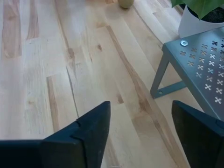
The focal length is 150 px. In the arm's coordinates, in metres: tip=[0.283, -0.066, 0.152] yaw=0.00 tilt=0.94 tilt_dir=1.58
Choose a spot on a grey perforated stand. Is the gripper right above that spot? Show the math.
Grey perforated stand: at (215, 70)
Spot straight below the gripper: (138, 150)
Gap right in the image ≈ 0.082 m
Gap up in the image ≈ 0.060 m
Image right, in the arm's axes = (cos(yaw), sin(yaw)) = (cos(0.00), sin(0.00)) = (1.000, 0.000)
Image up, in the arm's axes = (-sin(yaw), cos(yaw)) = (0.000, 1.000)
Move = gap right * image right + gap up * image up = 0.082 * (1.000, 0.000) + 0.060 * (0.000, 1.000) = (0.082, 0.060) m
Target = tip + move = (0.283, -0.066) + (0.082, 0.060) = (0.365, -0.006) m
Length of the move = sqrt(0.082^2 + 0.060^2) = 0.102 m
Lined up (within 0.02 m)? 0.102 >= 0.02, so no
